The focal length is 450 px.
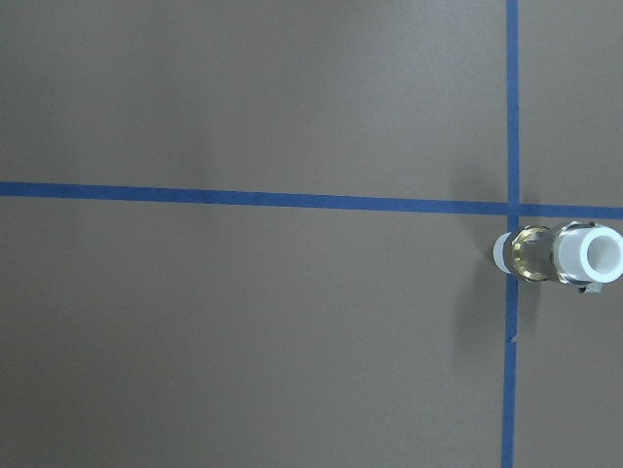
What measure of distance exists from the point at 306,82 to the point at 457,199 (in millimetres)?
148

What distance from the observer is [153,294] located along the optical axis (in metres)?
0.328

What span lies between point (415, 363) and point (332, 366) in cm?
6.5

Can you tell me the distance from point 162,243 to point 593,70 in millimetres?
372

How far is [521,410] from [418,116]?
24.7cm

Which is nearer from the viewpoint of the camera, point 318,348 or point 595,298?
point 318,348

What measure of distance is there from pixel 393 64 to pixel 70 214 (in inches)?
10.44

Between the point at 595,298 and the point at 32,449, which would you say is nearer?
the point at 32,449

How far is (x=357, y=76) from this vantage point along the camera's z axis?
0.348 meters

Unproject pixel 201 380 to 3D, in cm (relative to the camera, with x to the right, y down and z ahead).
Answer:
(-8.0, 10.6, 33.1)

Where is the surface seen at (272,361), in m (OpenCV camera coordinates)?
(-0.029, 0.093, 0.338)

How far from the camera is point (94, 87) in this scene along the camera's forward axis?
0.325m

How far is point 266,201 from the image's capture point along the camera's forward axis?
33.9 centimetres

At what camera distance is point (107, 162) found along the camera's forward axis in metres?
0.326

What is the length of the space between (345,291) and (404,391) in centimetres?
9.1

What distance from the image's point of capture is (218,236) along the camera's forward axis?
33.4 cm

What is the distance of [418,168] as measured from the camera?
353mm

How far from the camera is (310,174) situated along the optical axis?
0.343 m

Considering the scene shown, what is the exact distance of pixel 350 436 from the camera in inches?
13.51

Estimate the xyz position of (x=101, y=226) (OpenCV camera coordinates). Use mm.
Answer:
(-151, -7, 325)

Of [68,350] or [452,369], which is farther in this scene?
[452,369]
